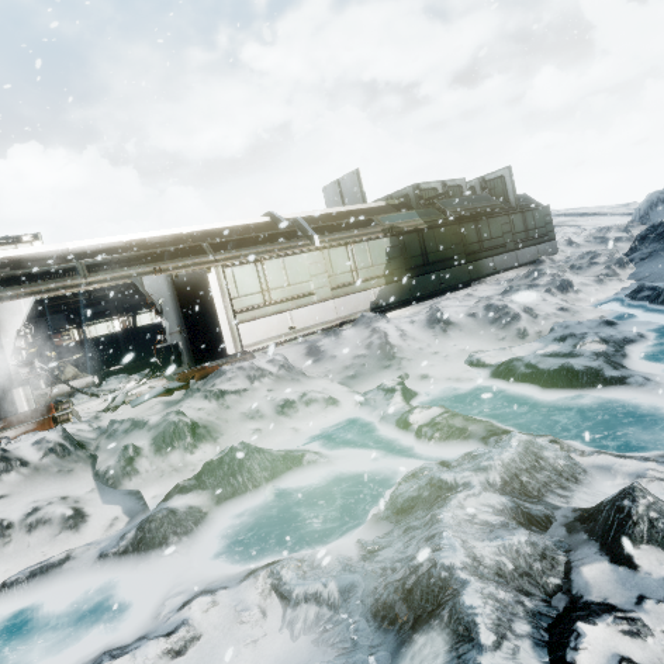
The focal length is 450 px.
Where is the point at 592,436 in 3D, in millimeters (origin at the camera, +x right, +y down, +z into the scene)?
(3693, 1469, 6484)

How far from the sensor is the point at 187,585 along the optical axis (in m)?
4.80

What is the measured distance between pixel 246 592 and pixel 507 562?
2366 millimetres

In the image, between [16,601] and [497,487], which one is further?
[16,601]

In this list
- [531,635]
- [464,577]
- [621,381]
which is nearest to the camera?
[531,635]

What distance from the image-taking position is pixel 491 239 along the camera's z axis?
20.4 meters

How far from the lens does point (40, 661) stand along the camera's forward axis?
14.7 ft

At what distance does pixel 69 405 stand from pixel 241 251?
6624mm

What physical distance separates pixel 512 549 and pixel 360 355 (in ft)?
26.7

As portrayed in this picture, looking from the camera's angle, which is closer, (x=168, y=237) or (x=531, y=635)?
(x=531, y=635)

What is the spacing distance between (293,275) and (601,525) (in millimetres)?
12081

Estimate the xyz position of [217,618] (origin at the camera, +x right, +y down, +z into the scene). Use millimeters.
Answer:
(-1016, 2513, 4083)

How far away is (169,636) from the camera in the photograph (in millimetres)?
3947

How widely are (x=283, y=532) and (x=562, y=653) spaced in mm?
3850

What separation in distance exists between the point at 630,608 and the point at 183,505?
16.9 ft

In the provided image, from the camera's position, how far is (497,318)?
40.8ft

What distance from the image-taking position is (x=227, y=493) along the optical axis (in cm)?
651

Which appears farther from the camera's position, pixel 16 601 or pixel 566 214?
pixel 566 214

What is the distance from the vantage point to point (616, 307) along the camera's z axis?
14.1m

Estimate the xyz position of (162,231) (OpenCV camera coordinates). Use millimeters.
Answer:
(-5923, -3537, 15498)

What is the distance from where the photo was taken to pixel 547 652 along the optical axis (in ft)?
9.17

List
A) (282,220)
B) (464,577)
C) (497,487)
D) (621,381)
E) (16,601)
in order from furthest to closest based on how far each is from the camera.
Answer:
(282,220) > (621,381) > (16,601) > (497,487) > (464,577)

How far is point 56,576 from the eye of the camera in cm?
556
